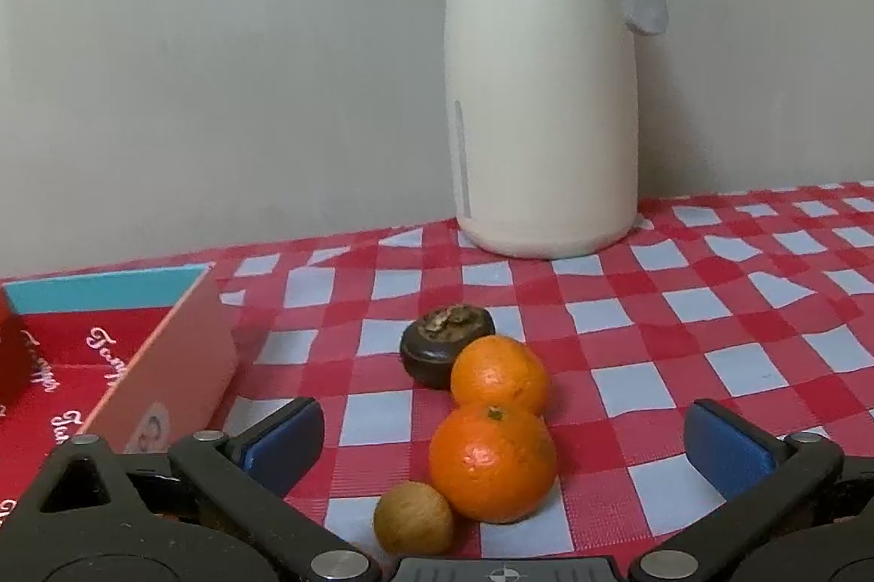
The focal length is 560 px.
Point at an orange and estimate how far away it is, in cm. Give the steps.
Location: (490, 455)
Opposite edges: (429, 464), (556, 464)
Size in the image = 556 - 429 = 127 px
Real size ~ 4.0 cm
Distance = focal length * real size / size in the image = 560 * 4.0 / 127 = 17.6 cm
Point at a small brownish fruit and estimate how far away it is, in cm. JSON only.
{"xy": [411, 523], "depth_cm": 15.2}
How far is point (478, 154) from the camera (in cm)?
34.3
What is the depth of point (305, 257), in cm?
38.7
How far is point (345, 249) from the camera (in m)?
0.390
